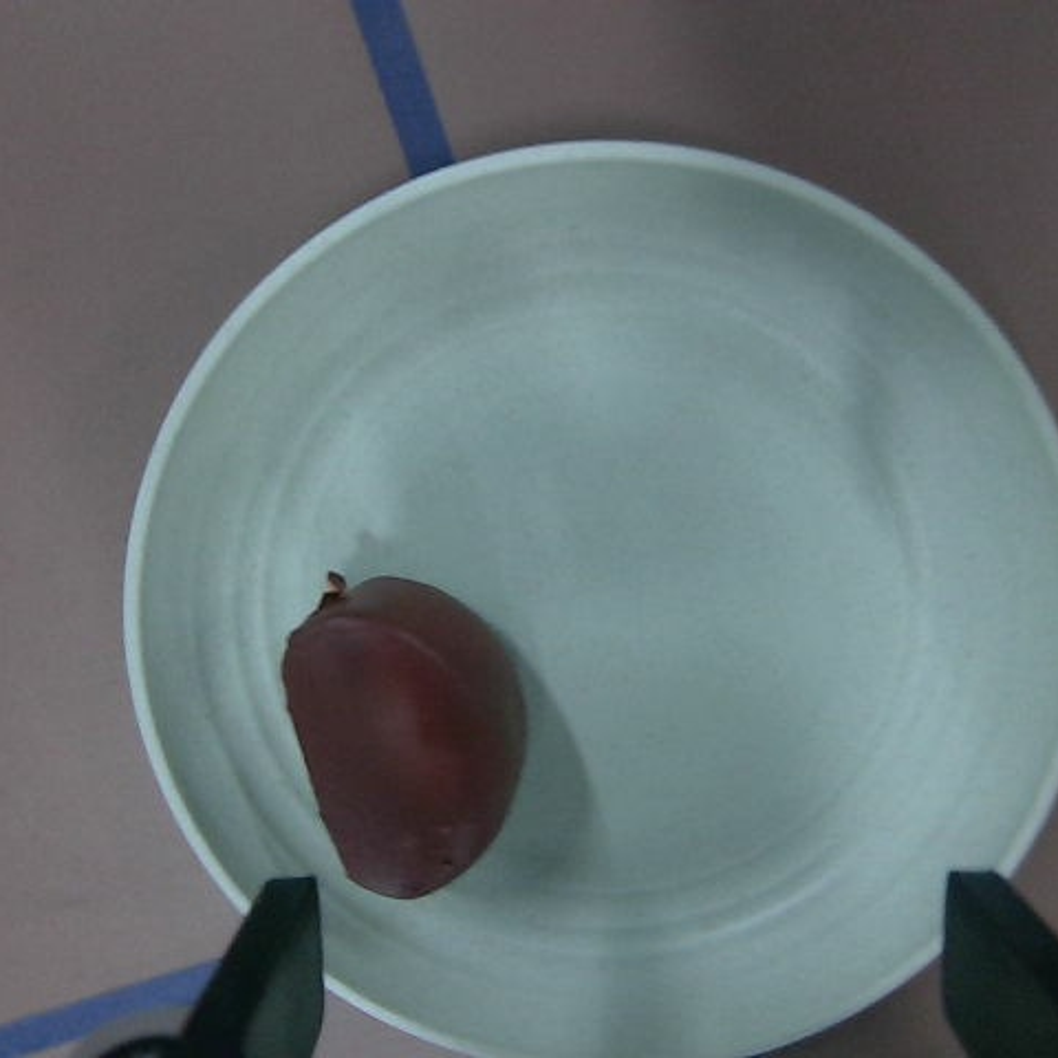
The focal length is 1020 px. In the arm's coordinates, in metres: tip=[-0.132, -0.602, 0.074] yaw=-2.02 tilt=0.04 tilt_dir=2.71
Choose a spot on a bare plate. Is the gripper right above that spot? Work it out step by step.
Bare plate: pixel (635, 395)
Spot straight below the gripper: (601, 728)
Offset right in the picture ≈ 0.009 m
Offset up in the picture ≈ 0.076 m
Picture right, in the arm's axes = (cos(yaw), sin(yaw)) = (cos(-2.02), sin(-2.02)) = (-0.434, -0.901)
Picture up, in the arm's axes = (-sin(yaw), cos(yaw)) = (0.901, -0.434)
Move = offset right × picture right + offset up × picture up = 0.009 × (-0.434, -0.901) + 0.076 × (0.901, -0.434) = (0.065, -0.041) m
New position = tip + move = (-0.132, -0.602) + (0.065, -0.041) = (-0.067, -0.643) m
Distance to move = √(0.065² + (-0.041)²) = 0.077 m
Lined up (within 0.02 m)? 0.077 ≥ 0.02, so no
